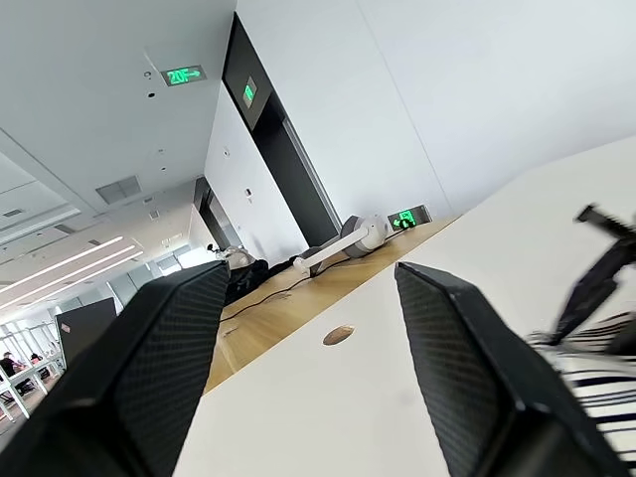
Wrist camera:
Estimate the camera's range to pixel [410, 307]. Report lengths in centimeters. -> About 8.9 cm
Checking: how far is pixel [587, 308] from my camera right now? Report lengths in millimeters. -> About 196 mm
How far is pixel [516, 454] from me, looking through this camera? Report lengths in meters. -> About 0.050 m
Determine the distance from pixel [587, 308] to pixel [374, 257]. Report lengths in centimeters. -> About 56.8 cm
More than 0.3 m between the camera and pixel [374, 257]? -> Yes
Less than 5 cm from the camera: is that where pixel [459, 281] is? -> No
